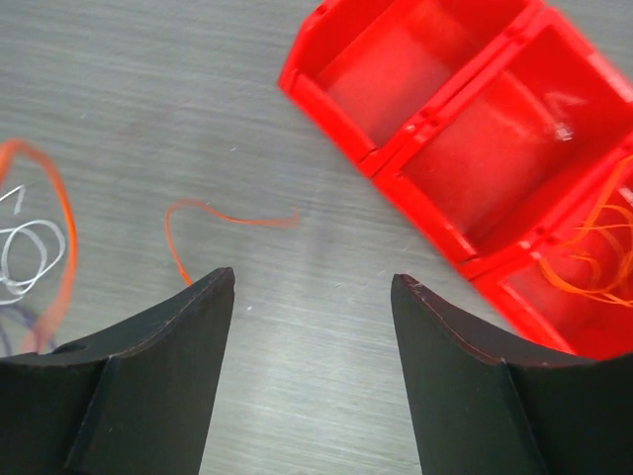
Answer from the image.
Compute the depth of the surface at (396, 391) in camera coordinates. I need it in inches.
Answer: About 14.2 inches
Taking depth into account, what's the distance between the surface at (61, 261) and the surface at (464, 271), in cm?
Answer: About 37.8 centimeters
